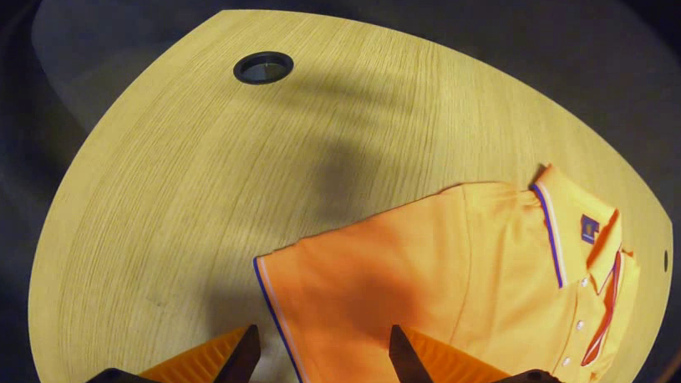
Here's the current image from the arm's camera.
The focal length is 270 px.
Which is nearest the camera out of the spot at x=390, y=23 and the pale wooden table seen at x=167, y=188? pale wooden table seen at x=167, y=188
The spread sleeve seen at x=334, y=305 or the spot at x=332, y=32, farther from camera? spot at x=332, y=32
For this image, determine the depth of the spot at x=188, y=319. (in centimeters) 13.3
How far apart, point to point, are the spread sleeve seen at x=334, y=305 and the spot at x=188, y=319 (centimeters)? 9.7
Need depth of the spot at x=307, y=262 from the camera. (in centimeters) 15.7
